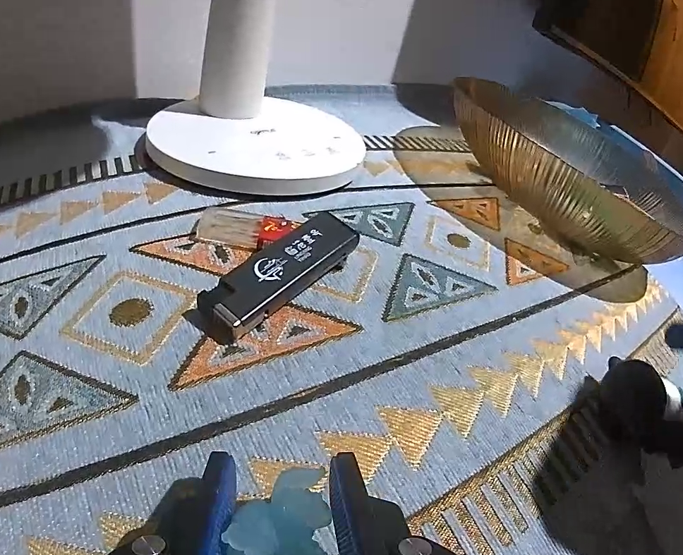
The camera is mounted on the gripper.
estimated depth of the patterned mat at (15, 391): 0.123 metres
camera range to the bowl at (552, 180): 0.266 metres
line length the black lighter-shaped stick at (280, 275) to the bowl at (552, 180): 0.201 metres
